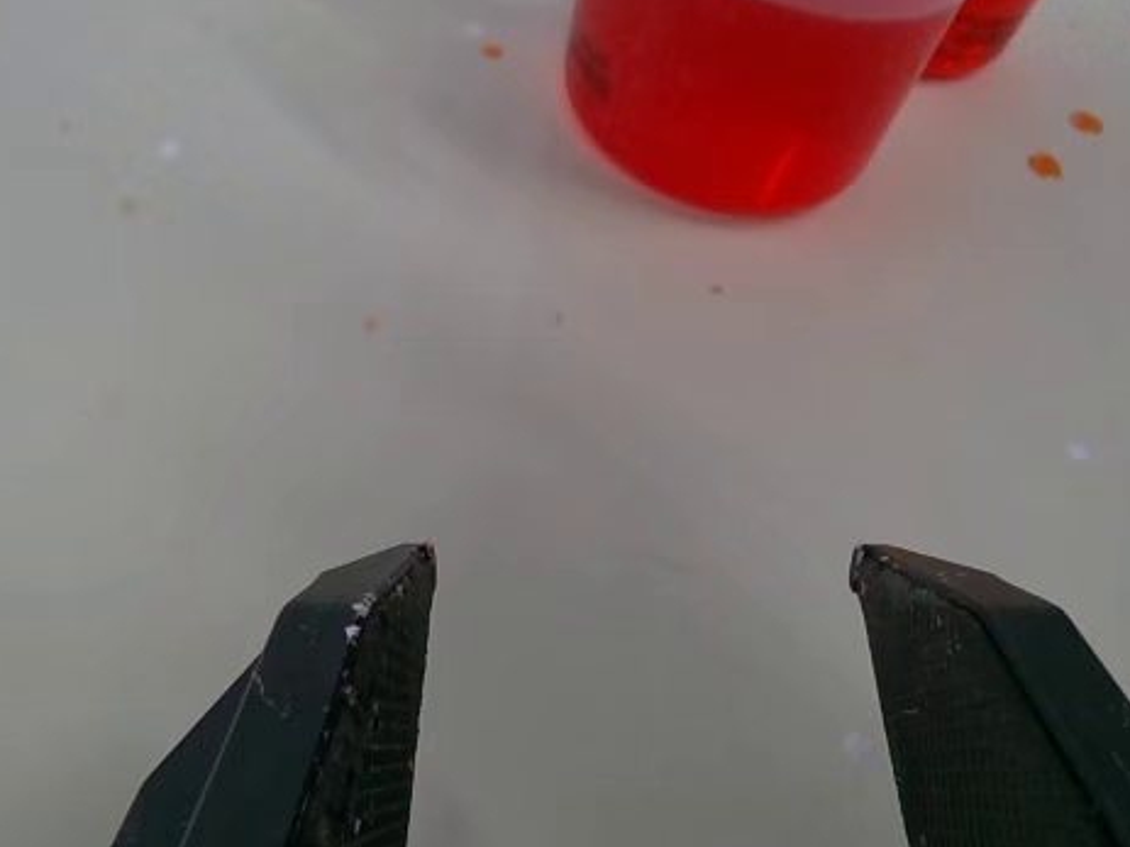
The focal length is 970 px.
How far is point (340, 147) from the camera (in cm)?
21.4
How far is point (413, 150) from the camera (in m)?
0.219
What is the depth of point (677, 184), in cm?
22.1
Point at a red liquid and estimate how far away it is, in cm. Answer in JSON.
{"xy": [738, 101], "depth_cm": 20.2}
